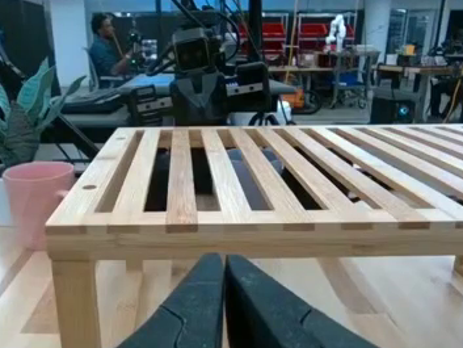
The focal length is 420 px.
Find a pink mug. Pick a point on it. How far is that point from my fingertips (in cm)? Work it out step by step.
Where the fingertips would meet: at (227, 274), depth ≈ 10.9 cm
Pink mug: at (37, 181), depth ≈ 56.0 cm
Ahead = object depth - fingertip depth = 56.0 - 10.9 = 45.1 cm
Right of the fingertips ≈ -20.8 cm
Down from the fingertips ≈ -4.5 cm
Distance = √(ahead² + right² + down²) = √(45.1² + (-20.8)² + (-4.5)²) = 49.9 cm
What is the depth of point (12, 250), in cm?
61.2
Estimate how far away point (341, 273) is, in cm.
52.9
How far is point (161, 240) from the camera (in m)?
0.212
